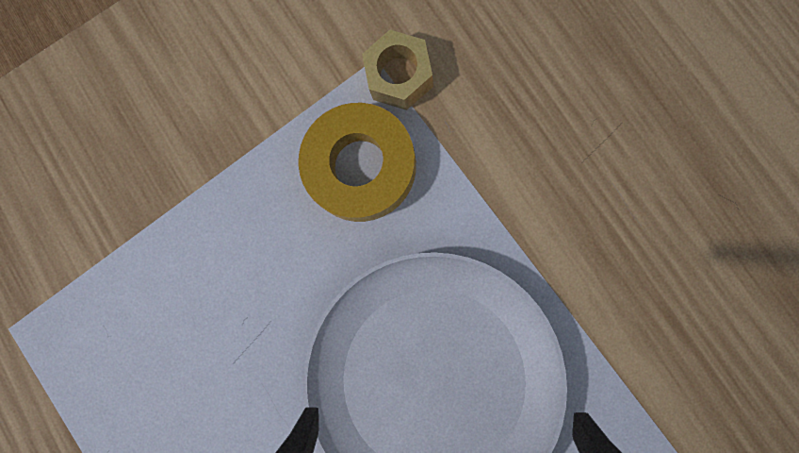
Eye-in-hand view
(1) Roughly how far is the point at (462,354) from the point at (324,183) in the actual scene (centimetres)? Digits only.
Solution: 13
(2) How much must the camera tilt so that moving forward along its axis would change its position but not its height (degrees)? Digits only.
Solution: 82
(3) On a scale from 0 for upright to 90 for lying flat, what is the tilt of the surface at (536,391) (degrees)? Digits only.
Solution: 63
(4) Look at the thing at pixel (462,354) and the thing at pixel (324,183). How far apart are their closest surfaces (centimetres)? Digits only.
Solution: 3
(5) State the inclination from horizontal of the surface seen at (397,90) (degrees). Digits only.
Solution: 0
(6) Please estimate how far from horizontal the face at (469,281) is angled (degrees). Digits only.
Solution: 29
